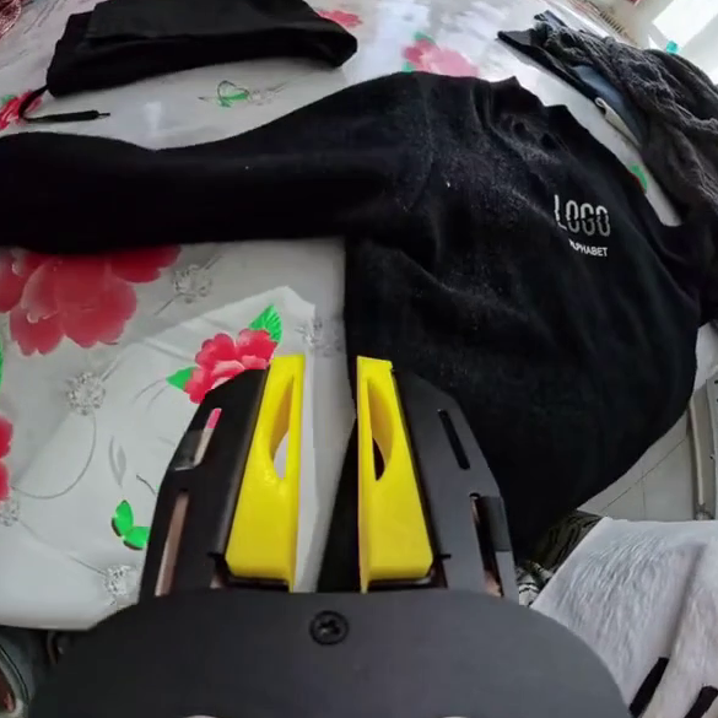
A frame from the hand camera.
Is the spot at (479, 373) less than 100 millimeters out from the lens?
no
i need the depth for the spot at (341, 219)
283 millimeters
Not the pixel distance, the real one: how far is the spot at (479, 373) from the spot at (322, 111)?
303 millimeters
